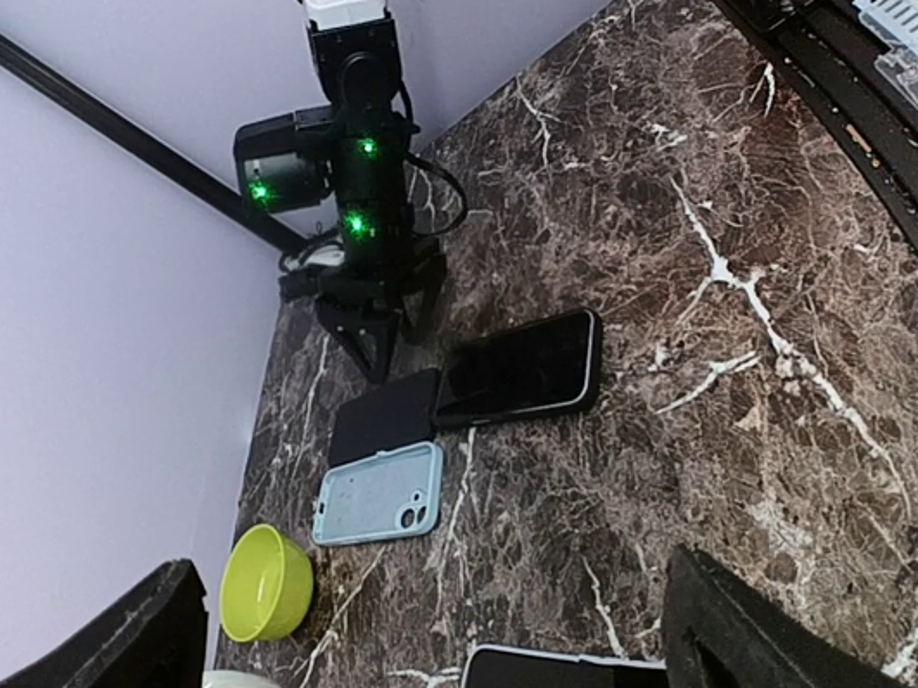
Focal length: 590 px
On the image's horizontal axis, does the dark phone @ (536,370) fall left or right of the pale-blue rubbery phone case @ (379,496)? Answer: right
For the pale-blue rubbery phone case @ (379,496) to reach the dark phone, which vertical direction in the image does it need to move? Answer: up
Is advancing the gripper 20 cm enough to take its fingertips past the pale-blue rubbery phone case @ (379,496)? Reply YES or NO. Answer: NO
